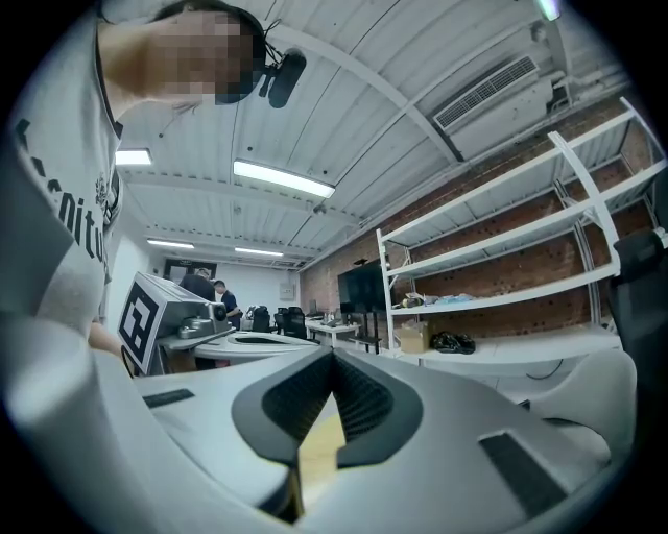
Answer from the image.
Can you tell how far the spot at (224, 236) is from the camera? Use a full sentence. The camera's distance to the spot at (224, 236) comes out to 3.10m.
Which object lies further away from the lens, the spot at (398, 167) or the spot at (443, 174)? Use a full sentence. Looking at the spot at (398, 167) and the spot at (443, 174), the one further back is the spot at (398, 167).
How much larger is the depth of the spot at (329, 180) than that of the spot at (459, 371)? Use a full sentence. Subtracting the depth of the spot at (459, 371) from that of the spot at (329, 180) gives 0.82m.
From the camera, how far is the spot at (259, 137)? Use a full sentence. The range from the camera to the spot at (259, 137) is 1.22m.
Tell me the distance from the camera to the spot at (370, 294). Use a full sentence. The camera depth at the spot at (370, 294) is 2.02m.
